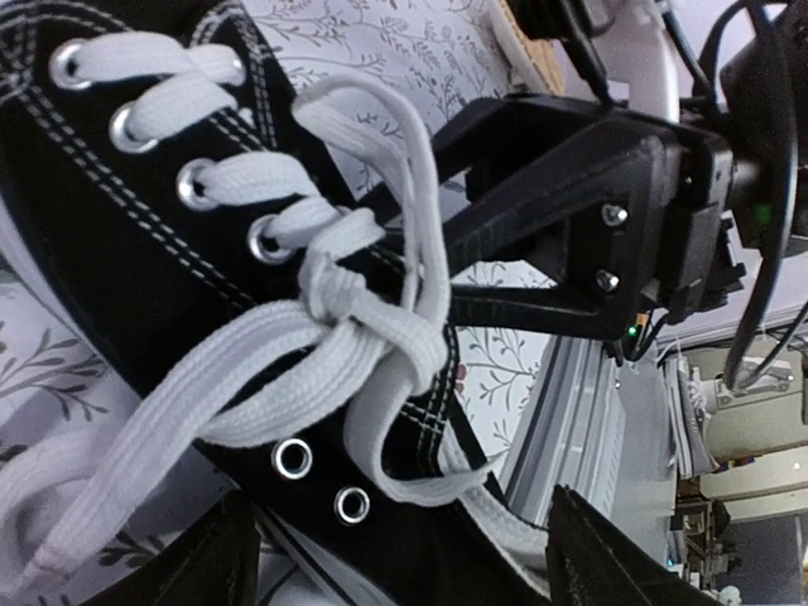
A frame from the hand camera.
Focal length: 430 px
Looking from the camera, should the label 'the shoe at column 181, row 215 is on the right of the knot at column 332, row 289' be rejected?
yes
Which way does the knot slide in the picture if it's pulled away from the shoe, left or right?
right
